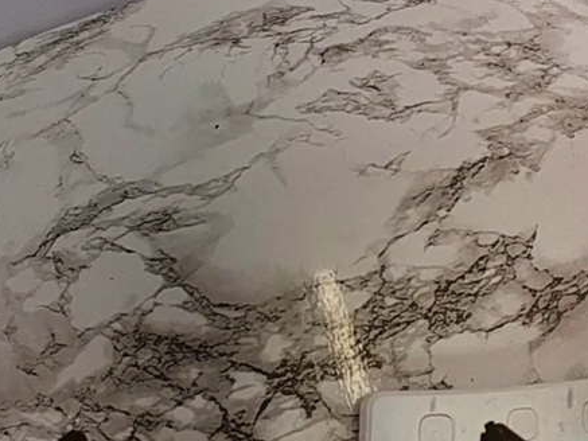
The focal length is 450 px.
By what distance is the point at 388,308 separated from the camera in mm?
229

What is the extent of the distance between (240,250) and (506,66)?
23.1 cm

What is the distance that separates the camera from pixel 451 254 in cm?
24.0

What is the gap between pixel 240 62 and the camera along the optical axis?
0.300 metres

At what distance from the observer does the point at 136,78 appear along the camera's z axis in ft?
0.981

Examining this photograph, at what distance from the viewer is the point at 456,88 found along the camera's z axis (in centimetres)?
28.7

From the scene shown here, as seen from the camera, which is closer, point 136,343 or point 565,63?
point 136,343

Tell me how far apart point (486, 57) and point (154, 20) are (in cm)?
25.5

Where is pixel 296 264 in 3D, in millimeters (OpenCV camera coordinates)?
(1, 23, 241)

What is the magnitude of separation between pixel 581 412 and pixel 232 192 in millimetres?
220

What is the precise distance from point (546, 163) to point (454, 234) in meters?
0.088

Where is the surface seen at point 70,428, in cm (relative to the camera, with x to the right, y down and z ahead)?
(-11.9, 11.1, 20.5)

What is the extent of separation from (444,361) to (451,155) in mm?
123

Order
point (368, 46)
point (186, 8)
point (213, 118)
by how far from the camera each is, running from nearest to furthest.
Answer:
1. point (213, 118)
2. point (368, 46)
3. point (186, 8)

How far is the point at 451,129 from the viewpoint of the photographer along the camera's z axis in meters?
0.273

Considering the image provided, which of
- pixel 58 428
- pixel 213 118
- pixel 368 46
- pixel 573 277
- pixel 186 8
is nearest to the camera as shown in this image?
pixel 58 428

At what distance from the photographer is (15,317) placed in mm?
231

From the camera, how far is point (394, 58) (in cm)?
29.8

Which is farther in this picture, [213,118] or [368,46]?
[368,46]

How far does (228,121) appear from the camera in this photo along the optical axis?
0.280 m

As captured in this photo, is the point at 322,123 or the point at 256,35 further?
the point at 256,35

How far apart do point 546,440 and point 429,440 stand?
0.058m

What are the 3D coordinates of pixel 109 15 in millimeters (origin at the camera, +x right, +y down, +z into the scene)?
(-153, -172, 332)
